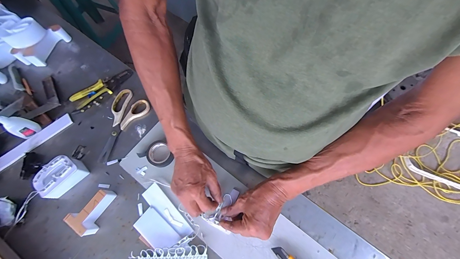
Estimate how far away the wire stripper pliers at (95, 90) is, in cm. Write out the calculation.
Opposite edges: (68, 108), (131, 70)
True span parallel to the image plane: about 19.2 cm
Span in pixels = sqrt((131 - 68)^2 + (108 - 70)^2) = 74 px
Focal length: about 210 px
Distance = focal length * true span / span in pixels = 210 * 19.2 / 74 = 54.5 cm
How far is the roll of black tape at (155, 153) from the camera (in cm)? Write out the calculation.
Opposite edges: (139, 157), (164, 140)
True span parallel to the image plane: about 6.8 cm
Span in pixels = sqrt((164 - 139)^2 + (157 - 140)^2) = 30 px
Distance = focal length * true span / span in pixels = 210 * 6.8 / 30 = 47.6 cm
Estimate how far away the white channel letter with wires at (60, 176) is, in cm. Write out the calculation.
Opposite edges: (38, 194), (80, 161)
True span parallel to the image plane: about 11.6 cm
Span in pixels = sqrt((80 - 38)^2 + (194 - 161)^2) = 53 px
Distance = focal length * true span / span in pixels = 210 * 11.6 / 53 = 46.0 cm
